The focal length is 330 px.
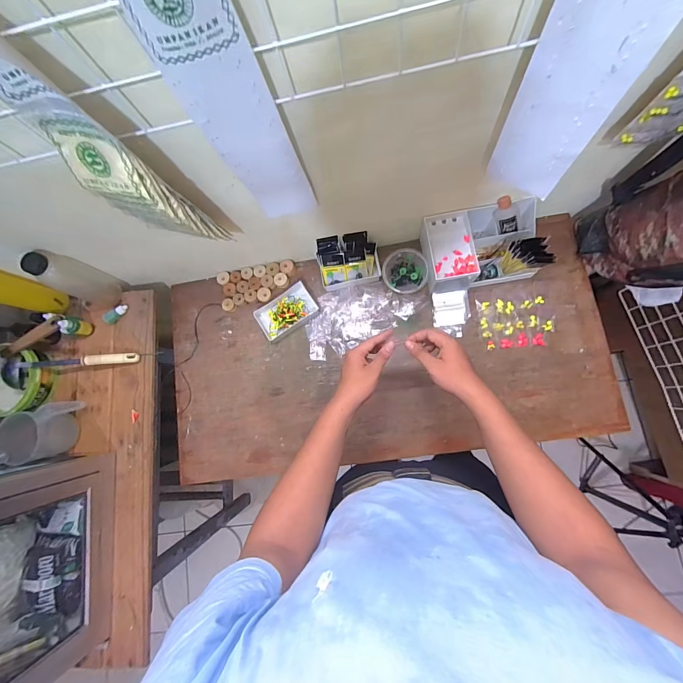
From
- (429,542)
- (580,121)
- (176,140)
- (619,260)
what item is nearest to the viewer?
(429,542)

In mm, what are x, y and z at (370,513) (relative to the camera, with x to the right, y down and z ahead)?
(36, 209, 400)

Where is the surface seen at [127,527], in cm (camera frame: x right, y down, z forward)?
(-45.5, 39.5, 70.3)

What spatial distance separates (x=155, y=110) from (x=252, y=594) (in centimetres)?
52.8

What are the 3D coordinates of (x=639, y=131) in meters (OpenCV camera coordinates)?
(0.417, -0.294, 0.464)

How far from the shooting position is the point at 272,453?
0.773m

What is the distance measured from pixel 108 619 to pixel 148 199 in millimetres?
801

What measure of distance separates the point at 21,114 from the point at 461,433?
0.839 metres

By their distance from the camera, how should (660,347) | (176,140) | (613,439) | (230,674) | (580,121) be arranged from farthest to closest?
(613,439)
(660,347)
(176,140)
(580,121)
(230,674)

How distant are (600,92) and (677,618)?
1.655 feet

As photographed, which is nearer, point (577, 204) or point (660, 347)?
point (577, 204)

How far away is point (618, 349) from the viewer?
4.024 ft

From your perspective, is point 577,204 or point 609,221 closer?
point 609,221

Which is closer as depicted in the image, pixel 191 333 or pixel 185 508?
pixel 191 333

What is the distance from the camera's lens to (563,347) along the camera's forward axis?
719 mm

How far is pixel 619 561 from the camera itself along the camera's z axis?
1.141 ft

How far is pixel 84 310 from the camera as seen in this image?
0.794 m

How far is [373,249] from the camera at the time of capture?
29.20 inches

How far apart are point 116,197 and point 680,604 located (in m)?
2.159

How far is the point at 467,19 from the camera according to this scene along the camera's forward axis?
0.335m

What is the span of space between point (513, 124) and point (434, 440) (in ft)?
1.942

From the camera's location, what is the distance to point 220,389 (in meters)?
0.805

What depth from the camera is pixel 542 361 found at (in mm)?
724
